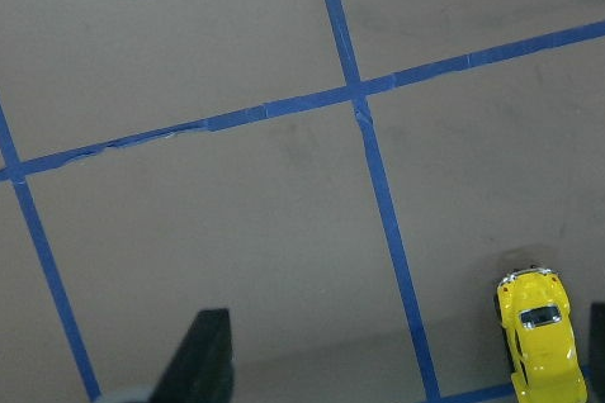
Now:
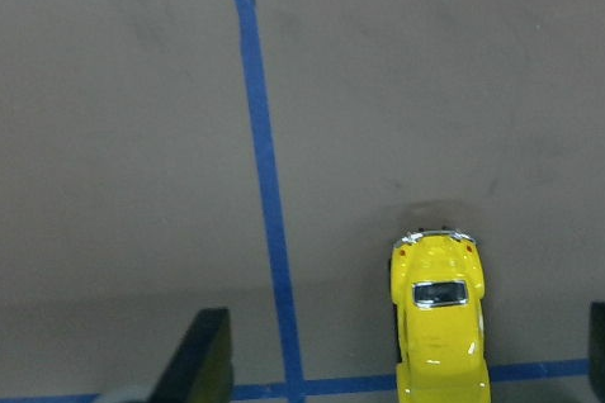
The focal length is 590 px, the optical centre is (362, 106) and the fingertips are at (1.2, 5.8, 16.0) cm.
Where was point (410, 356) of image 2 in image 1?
[525, 365]
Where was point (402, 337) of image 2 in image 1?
[516, 353]
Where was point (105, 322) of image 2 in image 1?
[285, 375]
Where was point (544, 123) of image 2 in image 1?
[593, 179]
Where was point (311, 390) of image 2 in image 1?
out of view
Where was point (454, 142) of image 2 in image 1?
[530, 202]
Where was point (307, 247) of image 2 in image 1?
[431, 295]
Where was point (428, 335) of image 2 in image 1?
[536, 347]
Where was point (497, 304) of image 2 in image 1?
[579, 317]
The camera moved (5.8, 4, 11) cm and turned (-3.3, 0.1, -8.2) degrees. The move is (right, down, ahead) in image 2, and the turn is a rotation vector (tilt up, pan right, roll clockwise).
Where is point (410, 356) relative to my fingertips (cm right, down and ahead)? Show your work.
Match in image 1: (525, 365)
Lens distortion: small
Corrected for the turn = (525, 365) rotated by (3.3, -0.1, 8.2) degrees = (485, 345)
Disparity in x = 485 - 410 = 75 px
Pixels from centre = 485 - 362 = 123 px
Depth = (focal length * move right - pixels from centre * move ahead) / disparity = (590 * 5.8 - 123 * 11) / 75 = (3422 - 1353) / 75 = 2069 / 75 = 27.6 cm
Right of the camera = (x - centre x) * depth / focal length = (410 - 362) * 27.6 / 590 = 2.2 cm
Down from the camera = (y - centre y) * depth / focal length = (356 - 106) * 27.6 / 590 = 11.7 cm
Offset = (right, down, depth) - fingertips = (2.2, 11.7, 27.6) - (1.2, 5.8, 16.0) = (1.0, 5.9, 11.6) cm
Would the fingertips close on that exact spot? no
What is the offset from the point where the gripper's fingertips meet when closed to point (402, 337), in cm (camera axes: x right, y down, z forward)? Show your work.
Match in image 1: (516, 353)
Lens distortion: small
Corrected for the turn = (516, 353) rotated by (3.3, -0.1, 8.2) degrees = (478, 333)
Disparity in x = 478 - 402 = 76 px
Pixels from centre = 478 - 362 = 116 px
Depth = (focal length * move right - pixels from centre * move ahead) / disparity = (590 * 5.8 - 116 * 11) / 76 = (3422 - 1276) / 76 = 2146 / 76 = 28.2 cm
Right of the camera = (x - centre x) * depth / focal length = (402 - 362) * 28.2 / 590 = 1.9 cm
Down from the camera = (y - centre y) * depth / focal length = (337 - 106) * 28.2 / 590 = 11.0 cm
Offset = (right, down, depth) - fingertips = (1.9, 11.0, 28.2) - (1.2, 5.8, 16.0) = (0.7, 5.2, 12.2) cm
Would the fingertips close on that exact spot? no
